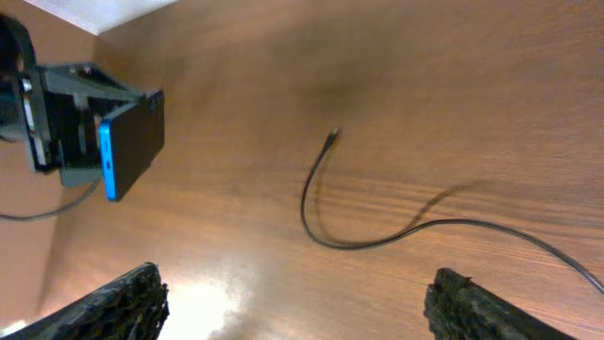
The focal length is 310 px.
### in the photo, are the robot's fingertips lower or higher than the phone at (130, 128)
Lower.

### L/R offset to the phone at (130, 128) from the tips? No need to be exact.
Left by 16 centimeters.

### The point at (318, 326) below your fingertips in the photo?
Yes.

